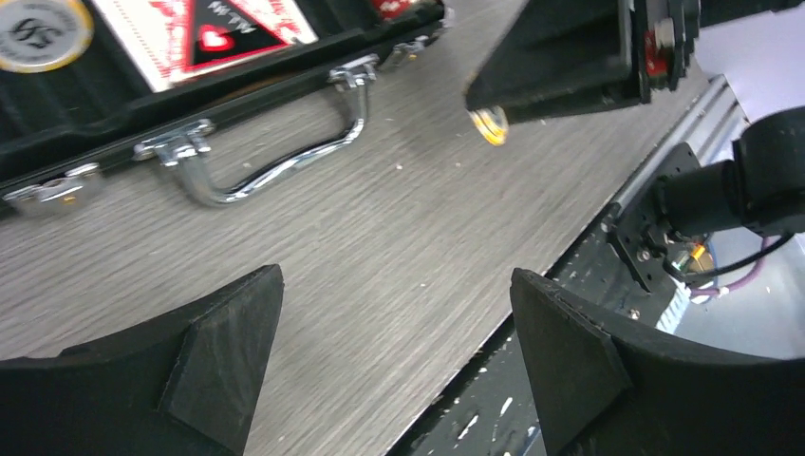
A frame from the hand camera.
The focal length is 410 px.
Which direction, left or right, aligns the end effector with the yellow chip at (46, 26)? left
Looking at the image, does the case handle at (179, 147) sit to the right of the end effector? no
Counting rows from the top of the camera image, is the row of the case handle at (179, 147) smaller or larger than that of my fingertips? smaller
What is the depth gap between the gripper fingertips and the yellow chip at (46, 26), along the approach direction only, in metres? 0.084 m
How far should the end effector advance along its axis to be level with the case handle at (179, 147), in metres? 0.058 m
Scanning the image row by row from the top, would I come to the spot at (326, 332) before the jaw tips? no
